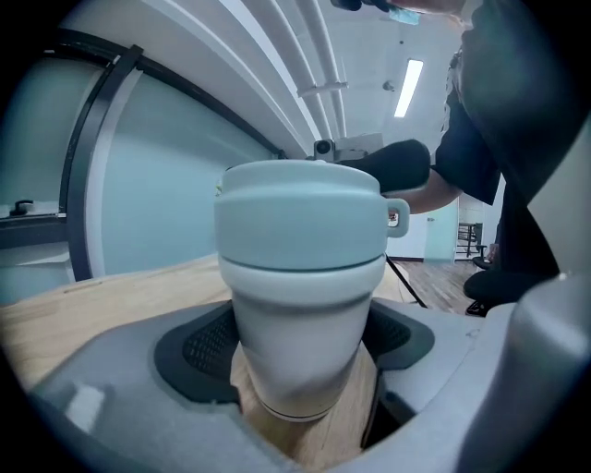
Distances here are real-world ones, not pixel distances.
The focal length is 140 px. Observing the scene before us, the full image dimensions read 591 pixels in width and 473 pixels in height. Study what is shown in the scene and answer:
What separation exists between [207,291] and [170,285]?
4.22 inches

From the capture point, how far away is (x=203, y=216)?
2.787 feet

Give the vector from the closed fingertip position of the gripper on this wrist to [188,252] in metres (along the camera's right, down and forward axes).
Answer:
(-0.699, 0.050, 0.653)

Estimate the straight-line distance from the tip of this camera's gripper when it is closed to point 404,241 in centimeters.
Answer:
386.1

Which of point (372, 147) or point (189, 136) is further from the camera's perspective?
point (189, 136)

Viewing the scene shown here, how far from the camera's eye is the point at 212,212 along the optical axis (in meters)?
0.919

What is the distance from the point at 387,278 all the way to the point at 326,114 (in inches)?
69.16

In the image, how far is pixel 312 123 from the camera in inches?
53.82

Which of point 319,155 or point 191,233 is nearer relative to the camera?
point 319,155

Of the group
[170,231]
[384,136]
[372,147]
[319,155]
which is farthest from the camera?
[384,136]

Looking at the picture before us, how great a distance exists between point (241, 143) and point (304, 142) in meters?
0.901

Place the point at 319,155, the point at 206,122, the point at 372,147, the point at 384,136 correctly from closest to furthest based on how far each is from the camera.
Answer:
the point at 372,147, the point at 319,155, the point at 206,122, the point at 384,136

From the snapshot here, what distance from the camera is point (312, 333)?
4.8 cm

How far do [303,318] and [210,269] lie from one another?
44.3 centimetres

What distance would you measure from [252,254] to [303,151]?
1.870m

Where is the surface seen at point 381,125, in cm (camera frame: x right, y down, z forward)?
(195.4, -256.1, 239.1)

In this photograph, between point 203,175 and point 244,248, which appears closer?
point 244,248

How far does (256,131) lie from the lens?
1.150 meters

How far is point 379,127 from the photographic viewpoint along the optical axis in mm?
2478

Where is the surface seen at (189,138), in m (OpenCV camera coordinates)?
(-0.686, -0.634, 0.653)

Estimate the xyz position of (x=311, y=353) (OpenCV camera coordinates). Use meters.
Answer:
(0.007, 0.051, 0.051)

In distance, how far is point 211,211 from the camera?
91.1 cm

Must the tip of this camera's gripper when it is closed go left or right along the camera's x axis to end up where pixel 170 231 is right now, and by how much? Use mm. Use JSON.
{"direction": "left", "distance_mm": 738}

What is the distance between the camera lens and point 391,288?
332 mm

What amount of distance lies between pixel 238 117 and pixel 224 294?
4.431 ft

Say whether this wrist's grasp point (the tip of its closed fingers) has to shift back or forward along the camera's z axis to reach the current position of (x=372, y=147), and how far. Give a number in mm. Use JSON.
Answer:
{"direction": "forward", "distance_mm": 39}

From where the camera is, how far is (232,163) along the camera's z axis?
1.029 metres
